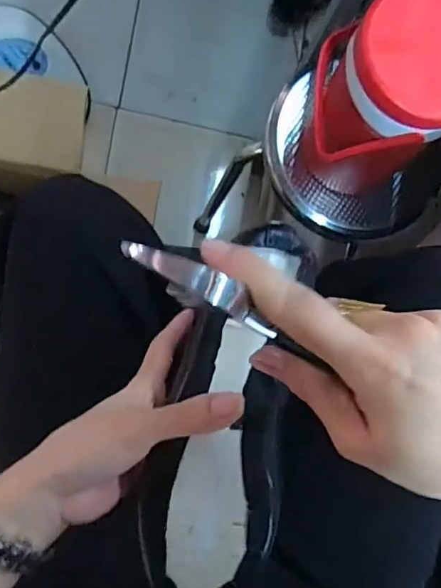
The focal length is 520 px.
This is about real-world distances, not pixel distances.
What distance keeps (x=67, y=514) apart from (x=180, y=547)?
0.068m

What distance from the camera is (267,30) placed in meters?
1.279

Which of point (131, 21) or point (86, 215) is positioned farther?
point (131, 21)

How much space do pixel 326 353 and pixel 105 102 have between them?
117.0cm

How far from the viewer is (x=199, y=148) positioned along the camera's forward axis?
4.028 feet

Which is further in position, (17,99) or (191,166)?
(191,166)

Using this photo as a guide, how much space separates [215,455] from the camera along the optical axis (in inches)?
11.77

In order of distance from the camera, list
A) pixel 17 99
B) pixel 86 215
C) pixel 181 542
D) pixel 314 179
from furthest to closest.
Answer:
1. pixel 17 99
2. pixel 314 179
3. pixel 86 215
4. pixel 181 542

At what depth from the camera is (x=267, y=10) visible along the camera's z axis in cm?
129.1

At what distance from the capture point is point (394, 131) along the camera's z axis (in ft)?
1.805

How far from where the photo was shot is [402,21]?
0.521 m

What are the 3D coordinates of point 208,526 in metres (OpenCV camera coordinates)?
(-0.007, 0.136, 0.299)

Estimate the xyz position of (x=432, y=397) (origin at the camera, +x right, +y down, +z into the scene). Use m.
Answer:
(0.084, 0.041, 0.201)

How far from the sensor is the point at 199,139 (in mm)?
1228

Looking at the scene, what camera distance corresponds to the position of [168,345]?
349 mm

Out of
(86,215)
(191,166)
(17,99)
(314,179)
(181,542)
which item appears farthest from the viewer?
(191,166)

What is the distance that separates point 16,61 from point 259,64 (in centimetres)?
52.8

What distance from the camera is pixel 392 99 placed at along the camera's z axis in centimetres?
51.4

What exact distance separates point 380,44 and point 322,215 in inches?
11.55

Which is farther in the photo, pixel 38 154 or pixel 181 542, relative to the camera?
pixel 38 154

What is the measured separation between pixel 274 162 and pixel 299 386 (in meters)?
0.583

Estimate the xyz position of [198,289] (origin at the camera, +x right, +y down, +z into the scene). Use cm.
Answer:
(-0.8, -0.2, 20.3)

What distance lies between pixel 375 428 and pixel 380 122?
424mm
